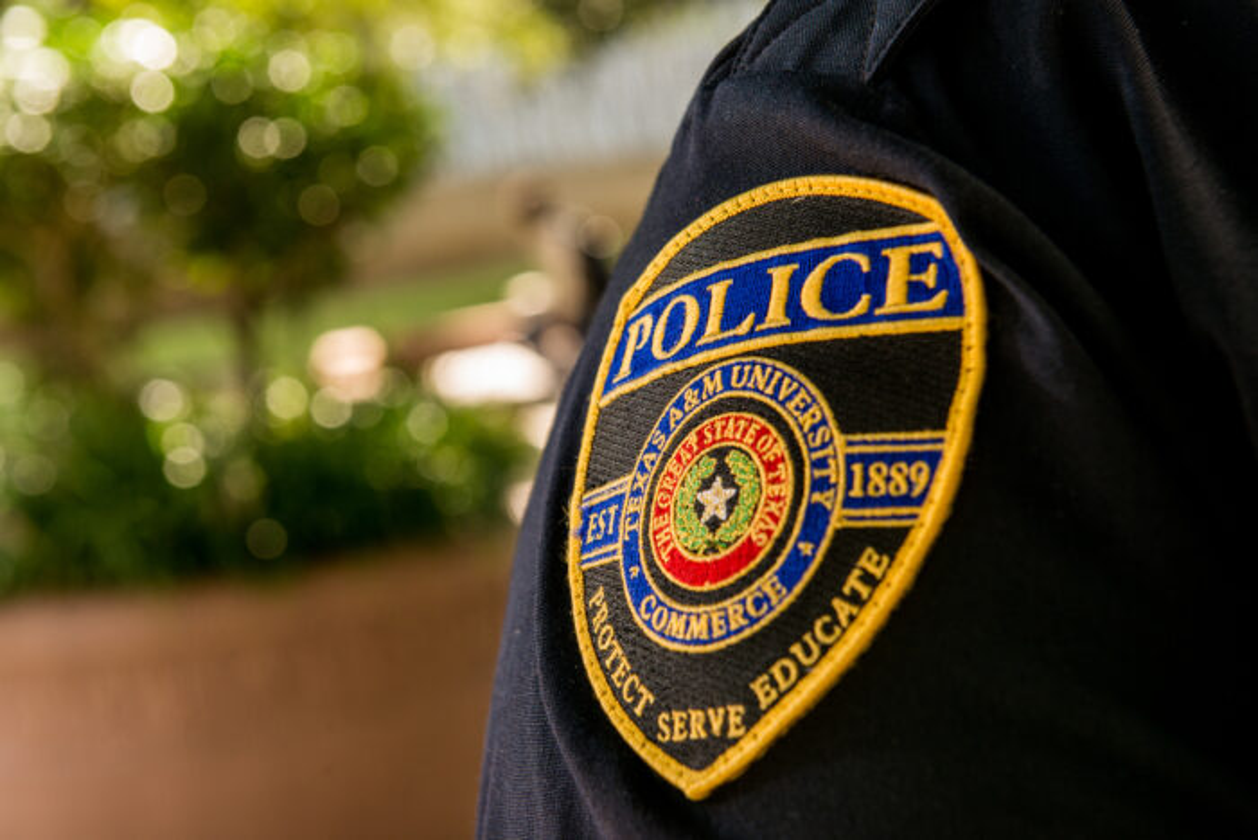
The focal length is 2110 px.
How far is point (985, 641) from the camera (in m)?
0.357
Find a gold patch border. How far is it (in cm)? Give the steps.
Location: (908, 547)
Opposite edges: (687, 795), (897, 186)
Size in pixels = √((897 - 687)² + (795 - 186)²) = 644 px
Physical size ≈ 11.3 cm
Distance from the camera = focal length × physical size / size in pixels = 2110 × 11.3 / 644 = 37.0 cm
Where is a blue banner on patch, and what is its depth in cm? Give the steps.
Location: (793, 301)
Opposite edges: (624, 340), (955, 261)
Size in pixels = √((955 - 624)² + (340 - 261)²) = 340 px
Physical size ≈ 6.3 cm
Distance from the camera = focal length × physical size / size in pixels = 2110 × 6.3 / 340 = 39.1 cm
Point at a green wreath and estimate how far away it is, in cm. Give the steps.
Location: (734, 520)
Opposite edges: (689, 551), (746, 455)
Size in pixels = √((746 - 689)² + (551 - 455)²) = 112 px
Physical size ≈ 2.0 cm
Distance from the camera = focal length × physical size / size in pixels = 2110 × 2.0 / 112 = 37.7 cm
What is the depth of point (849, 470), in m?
0.374
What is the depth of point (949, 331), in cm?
37.2
